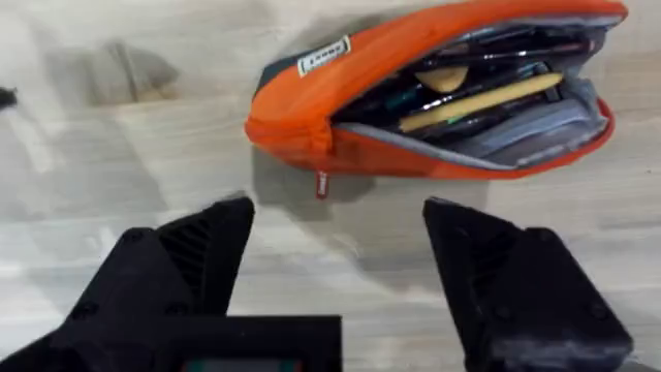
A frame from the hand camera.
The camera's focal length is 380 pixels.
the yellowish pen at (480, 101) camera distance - 0.248 m
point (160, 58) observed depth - 0.291 m
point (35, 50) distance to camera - 0.294 m
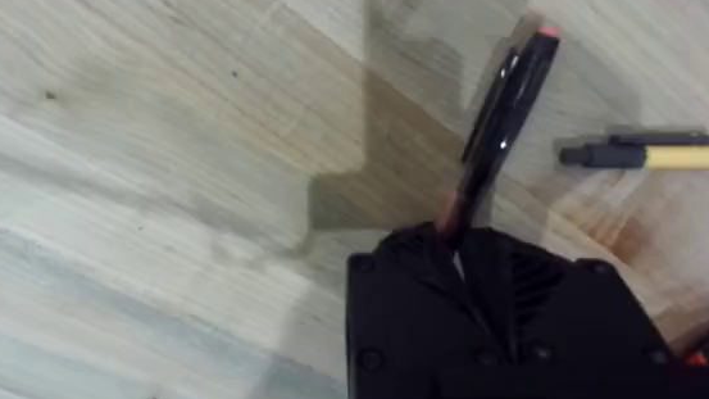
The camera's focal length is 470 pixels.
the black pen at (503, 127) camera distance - 0.182 m
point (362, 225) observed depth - 0.203 m
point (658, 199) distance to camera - 0.215 m
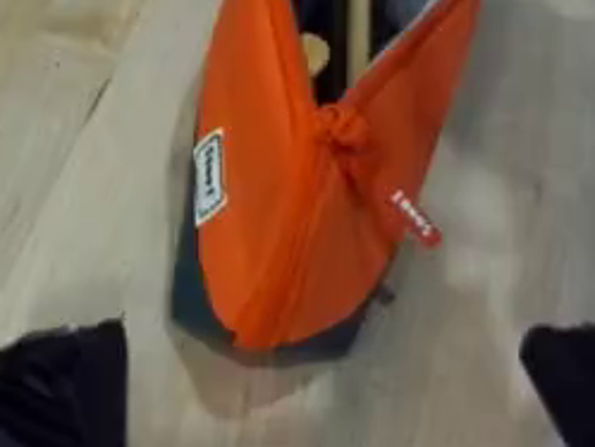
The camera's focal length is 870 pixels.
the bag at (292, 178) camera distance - 0.306 m
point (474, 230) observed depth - 0.414 m
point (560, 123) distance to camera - 0.454 m
